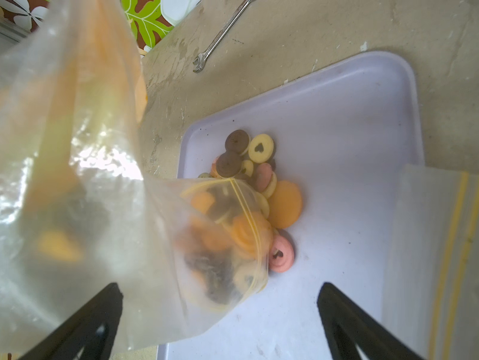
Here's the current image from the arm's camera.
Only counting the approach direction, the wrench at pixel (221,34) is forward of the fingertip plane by 31.9 centimeters.
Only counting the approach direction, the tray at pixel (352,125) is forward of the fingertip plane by 10.9 centimeters.
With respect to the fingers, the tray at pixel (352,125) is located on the right.
